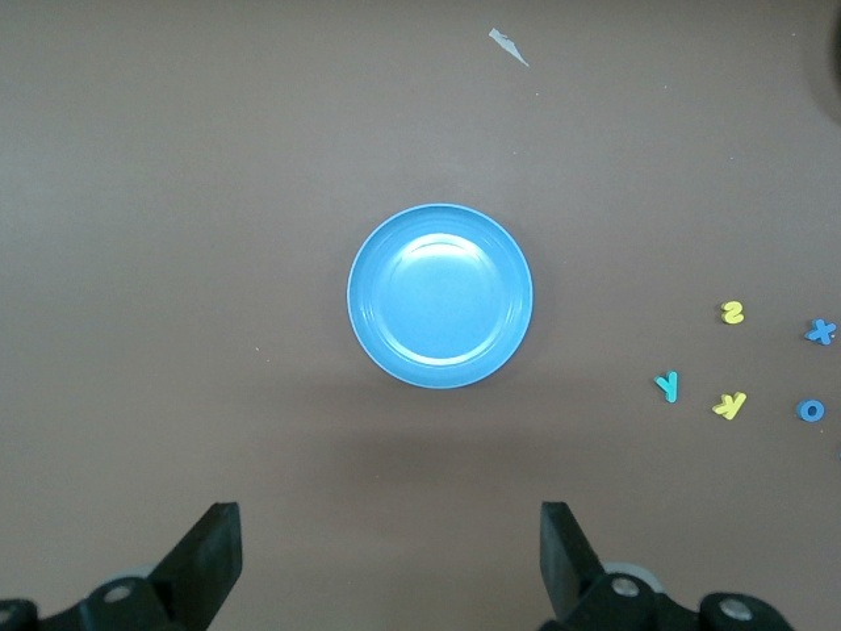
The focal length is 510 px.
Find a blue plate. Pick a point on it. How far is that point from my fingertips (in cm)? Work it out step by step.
Where the fingertips would meet: at (392, 513), depth ≈ 16.4 cm
Blue plate: at (439, 283), depth ≈ 56.0 cm
Forward = object depth - fingertip depth = 56.0 - 16.4 = 39.6 cm
Right of the fingertips ≈ 2.7 cm
Down from the fingertips ≈ -10.4 cm
Distance = √(forward² + right² + down²) = √(39.6² + 2.7² + (-10.4)²) = 41.0 cm
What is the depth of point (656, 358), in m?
0.567
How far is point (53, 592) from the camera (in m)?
0.615
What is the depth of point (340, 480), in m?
0.592
